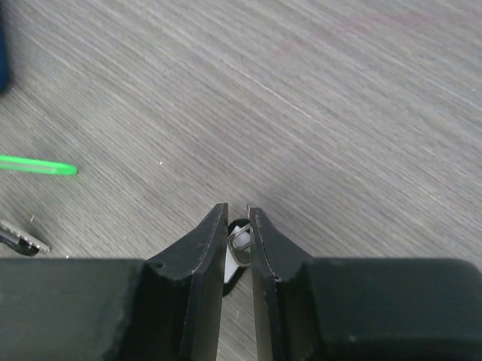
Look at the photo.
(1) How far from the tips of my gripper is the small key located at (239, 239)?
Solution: I'd put it at 0.025 metres.
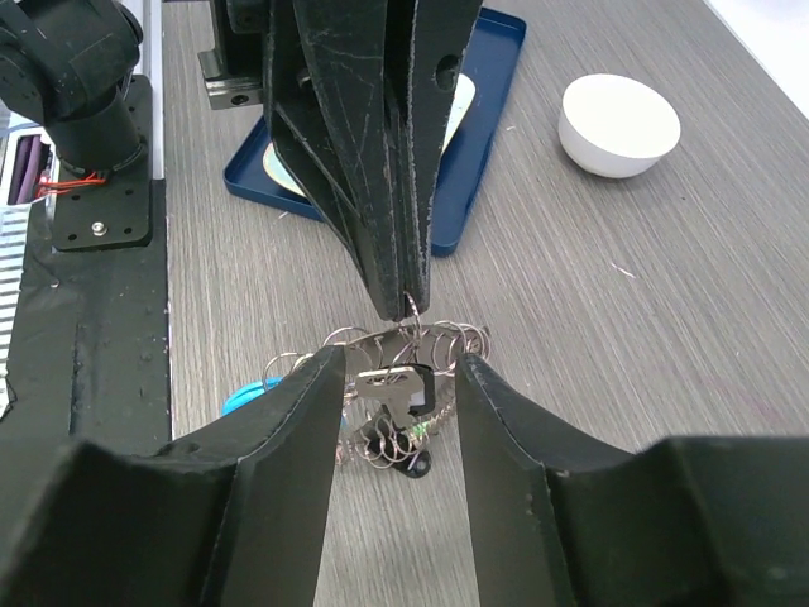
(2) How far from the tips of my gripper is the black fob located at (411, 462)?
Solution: I'd put it at 0.195 metres.
